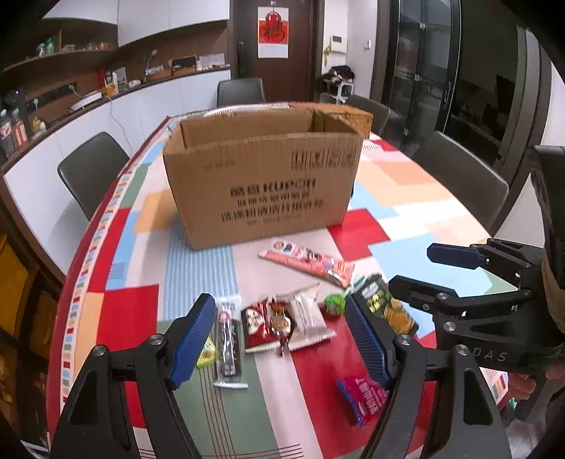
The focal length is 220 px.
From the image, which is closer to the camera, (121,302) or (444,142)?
(121,302)

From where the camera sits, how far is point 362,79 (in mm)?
1575

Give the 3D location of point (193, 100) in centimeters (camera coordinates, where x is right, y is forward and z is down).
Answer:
(-76.1, 152.1, -124.0)

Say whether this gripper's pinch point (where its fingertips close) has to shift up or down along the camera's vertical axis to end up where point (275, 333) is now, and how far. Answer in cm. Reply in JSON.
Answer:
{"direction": "down", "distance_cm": 5.8}

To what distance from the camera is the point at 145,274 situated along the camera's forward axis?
0.859 ft

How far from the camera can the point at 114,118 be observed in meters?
1.01

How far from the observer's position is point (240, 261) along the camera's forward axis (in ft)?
0.93

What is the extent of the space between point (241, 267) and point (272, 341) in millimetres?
110

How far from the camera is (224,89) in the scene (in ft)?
4.47

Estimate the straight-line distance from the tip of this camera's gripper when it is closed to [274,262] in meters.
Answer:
0.15

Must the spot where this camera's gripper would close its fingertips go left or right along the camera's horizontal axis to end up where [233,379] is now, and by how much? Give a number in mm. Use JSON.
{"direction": "left", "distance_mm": 44}

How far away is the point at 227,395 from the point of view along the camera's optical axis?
0.17 m

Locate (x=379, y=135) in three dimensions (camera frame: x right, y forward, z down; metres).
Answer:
(0.391, 0.716, -0.414)

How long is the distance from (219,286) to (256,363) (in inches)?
4.16

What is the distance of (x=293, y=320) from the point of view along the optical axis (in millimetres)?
206

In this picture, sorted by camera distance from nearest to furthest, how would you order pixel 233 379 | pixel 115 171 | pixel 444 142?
pixel 233 379 → pixel 444 142 → pixel 115 171

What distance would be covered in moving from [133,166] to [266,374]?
0.61 metres

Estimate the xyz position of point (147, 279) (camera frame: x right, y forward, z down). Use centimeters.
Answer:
(-18.2, 25.7, 5.4)

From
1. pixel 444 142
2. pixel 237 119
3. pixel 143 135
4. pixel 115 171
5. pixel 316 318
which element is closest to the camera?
pixel 316 318

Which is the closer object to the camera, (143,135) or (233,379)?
(233,379)

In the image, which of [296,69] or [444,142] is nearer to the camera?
[444,142]

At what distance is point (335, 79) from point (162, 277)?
2.29 m

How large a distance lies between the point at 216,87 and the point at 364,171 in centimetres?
173.1

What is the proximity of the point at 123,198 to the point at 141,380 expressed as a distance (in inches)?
18.83

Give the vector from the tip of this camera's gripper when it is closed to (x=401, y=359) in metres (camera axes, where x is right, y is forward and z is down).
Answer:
(0.044, -0.070, 0.008)

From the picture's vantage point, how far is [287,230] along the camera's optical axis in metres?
0.31

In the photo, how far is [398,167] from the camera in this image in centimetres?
50.5
